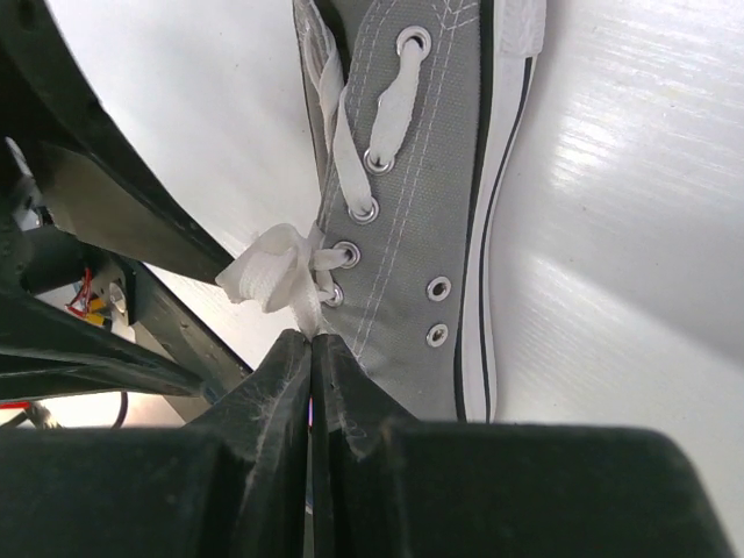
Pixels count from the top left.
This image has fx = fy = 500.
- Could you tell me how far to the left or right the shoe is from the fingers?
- 0.8 inches right
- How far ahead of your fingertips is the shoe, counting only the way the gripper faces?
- about 0.8 inches
